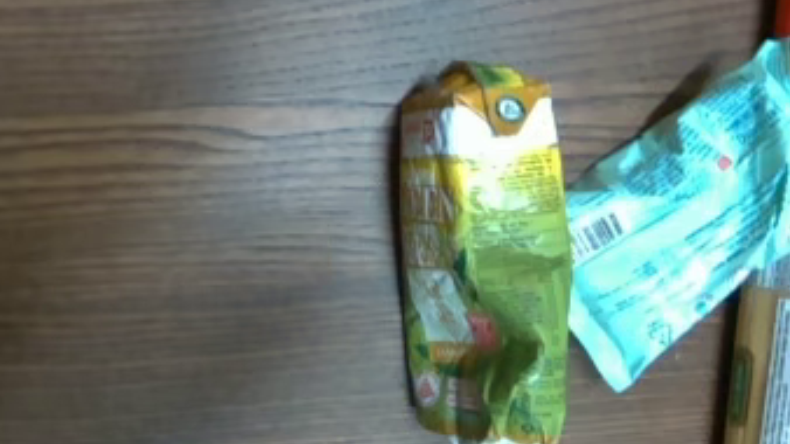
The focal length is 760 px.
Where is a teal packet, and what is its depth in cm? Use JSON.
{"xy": [718, 195], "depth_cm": 29.1}
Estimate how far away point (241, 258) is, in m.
0.302
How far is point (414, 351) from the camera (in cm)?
30.6
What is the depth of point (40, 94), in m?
0.283
